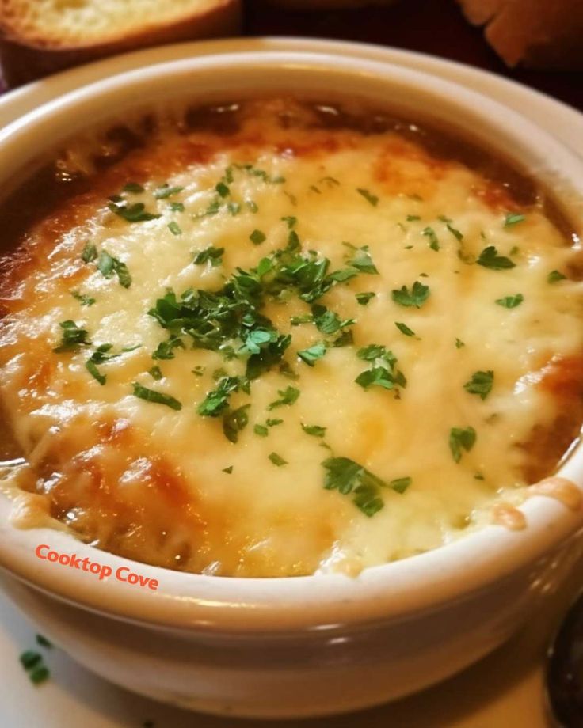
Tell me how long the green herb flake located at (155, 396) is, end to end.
0.4 in.

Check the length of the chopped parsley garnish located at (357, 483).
0.7 in.

